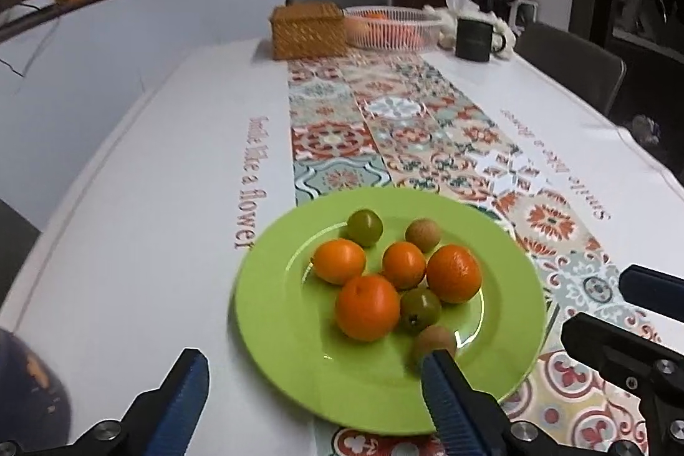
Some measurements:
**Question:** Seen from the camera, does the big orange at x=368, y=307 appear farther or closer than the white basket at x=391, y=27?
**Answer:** closer

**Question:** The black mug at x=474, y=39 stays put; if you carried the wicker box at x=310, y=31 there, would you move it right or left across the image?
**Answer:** right

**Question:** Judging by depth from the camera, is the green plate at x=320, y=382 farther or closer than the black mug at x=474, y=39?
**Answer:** closer

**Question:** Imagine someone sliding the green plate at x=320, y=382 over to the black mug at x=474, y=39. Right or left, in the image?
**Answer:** right

